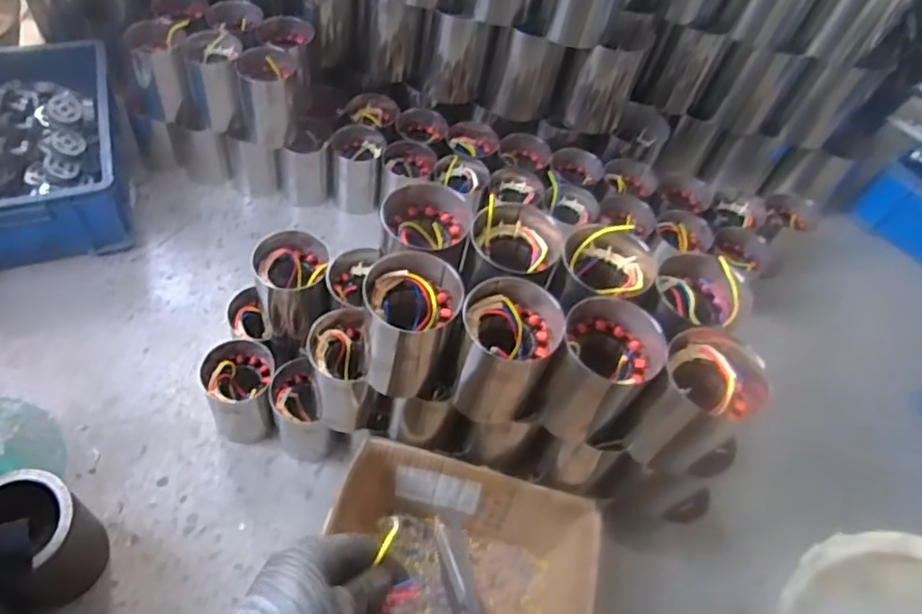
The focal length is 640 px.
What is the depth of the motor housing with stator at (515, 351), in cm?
65.4
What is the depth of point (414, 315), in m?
0.606
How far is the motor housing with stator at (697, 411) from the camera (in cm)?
63.4
